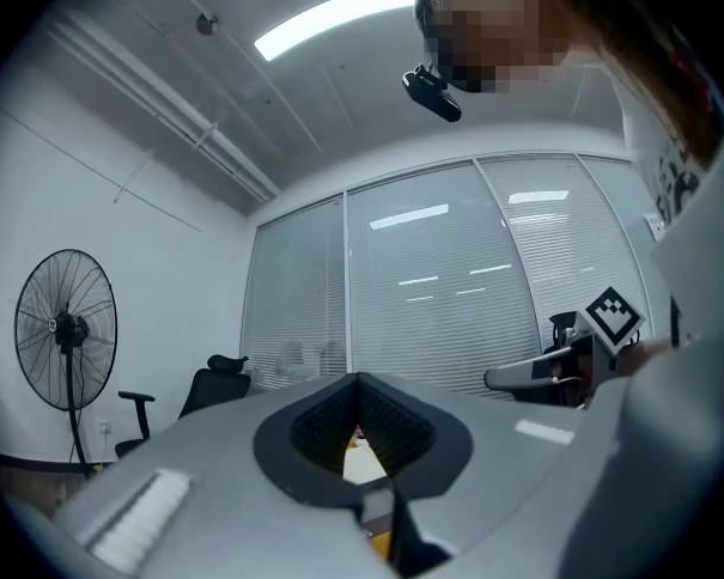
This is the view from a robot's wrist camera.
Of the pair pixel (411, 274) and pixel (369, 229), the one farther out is pixel (369, 229).
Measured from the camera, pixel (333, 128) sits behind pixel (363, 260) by 0.60 metres.
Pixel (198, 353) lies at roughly 1.12 metres from the camera.
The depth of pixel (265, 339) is 1.35 metres.
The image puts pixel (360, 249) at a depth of 1.27 metres.
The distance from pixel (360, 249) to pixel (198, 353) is 1.58 metres.
